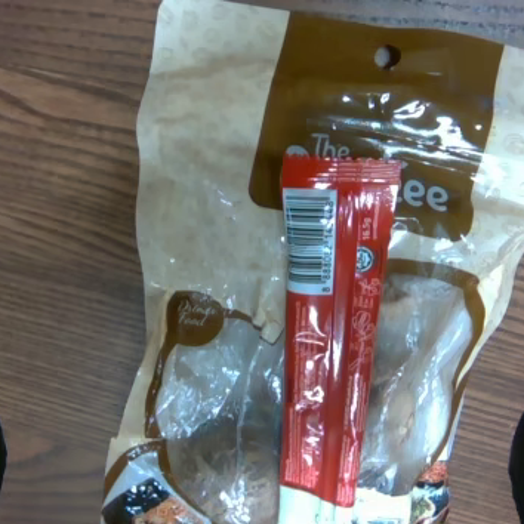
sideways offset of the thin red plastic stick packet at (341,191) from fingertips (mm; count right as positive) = +27
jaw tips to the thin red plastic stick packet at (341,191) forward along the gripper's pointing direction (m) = 0.064
